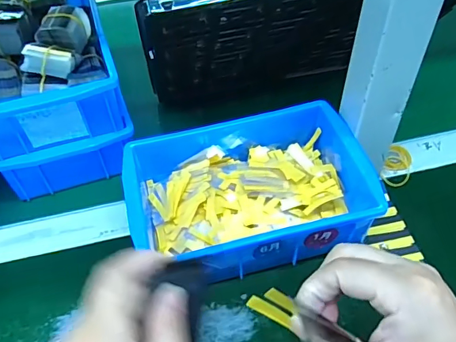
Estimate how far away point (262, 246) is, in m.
0.371
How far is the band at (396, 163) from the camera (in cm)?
44.6
